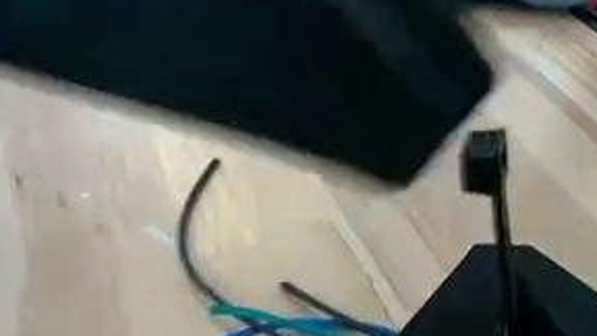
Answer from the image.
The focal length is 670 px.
**Question:** Are the camera and the ziptie @ (500, 320) separated by more than 10 centimetres? (yes/no)
**Answer:** no

**Question:** The spot at pixel (38, 229) closer than 51 centimetres to the lens? (yes/no)
**Answer:** yes

**Question:** What's the camera's distance to the spot at pixel (185, 181) (cm)?
**Answer:** 26

**Question:** Roughly how far is the ziptie @ (500, 320) from the spot at pixel (220, 262) in the actual scene (cm)?
**Answer:** 16

**Question:** Camera-to-spot at pixel (108, 208) range (cm)?
**Answer:** 25

**Question:** closest to cam between the spot at pixel (220, 262) and the spot at pixel (407, 332)?
**Answer:** spot at pixel (407, 332)

**Question:** Compute the depth of the spot at pixel (386, 314) in camera coordinates. Answer in cm.
**Answer:** 21

